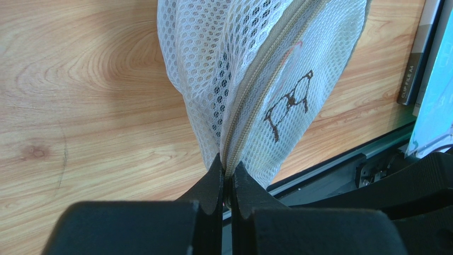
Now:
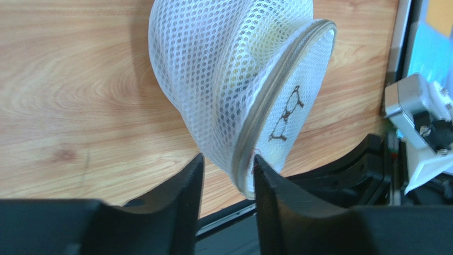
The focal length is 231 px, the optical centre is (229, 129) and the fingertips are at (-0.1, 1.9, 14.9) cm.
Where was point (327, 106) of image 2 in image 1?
[343, 91]
